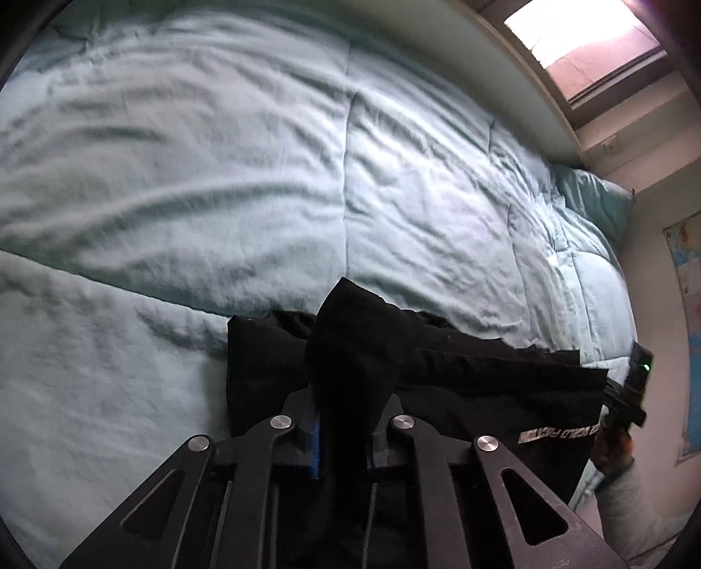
Find the real distance, not the image one, between the spot at <231, 351> and the spot at <119, 261>. A rough figure will do. Answer: ~10 centimeters
Based on this photo, what's the distance between the spot at <228, 157> and the spot at <133, 235>? A rough figure will do. Answer: About 10 centimeters.
Compute the depth of the spot at <119, 261> in camera coordinates. A rough figure will do. Answer: The depth is 13 centimeters.
Give me the depth of the spot at <386, 412>. A rough figure will do. Answer: I'd say 9 centimeters.
Find the distance between the spot at <421, 251> and the camera. A rough figure will do. Answer: About 28 centimeters.
The spot at <185, 308> is how far from the camera? A rough figure will do. Answer: 15 centimeters, roughly.
